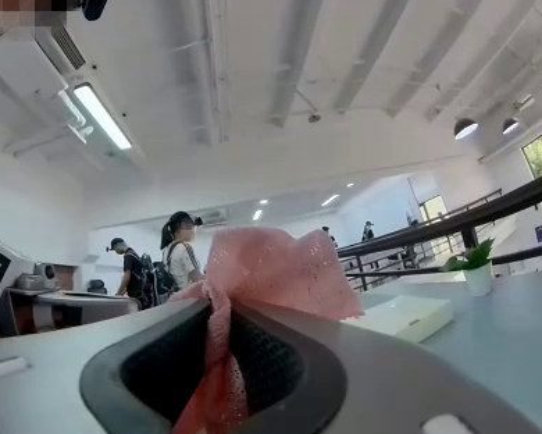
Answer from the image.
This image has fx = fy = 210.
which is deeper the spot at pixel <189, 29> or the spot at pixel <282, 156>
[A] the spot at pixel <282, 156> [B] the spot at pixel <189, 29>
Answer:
A
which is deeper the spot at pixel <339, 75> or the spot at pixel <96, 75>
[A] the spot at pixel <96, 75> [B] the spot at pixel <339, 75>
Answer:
B
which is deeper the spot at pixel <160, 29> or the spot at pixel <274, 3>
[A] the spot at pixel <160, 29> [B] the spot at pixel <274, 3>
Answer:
B
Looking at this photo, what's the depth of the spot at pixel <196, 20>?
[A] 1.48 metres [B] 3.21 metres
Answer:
A
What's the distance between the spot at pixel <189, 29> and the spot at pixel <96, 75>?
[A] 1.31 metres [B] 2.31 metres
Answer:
A
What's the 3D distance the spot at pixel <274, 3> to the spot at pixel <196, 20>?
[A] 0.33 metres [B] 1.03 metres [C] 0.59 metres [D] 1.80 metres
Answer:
B
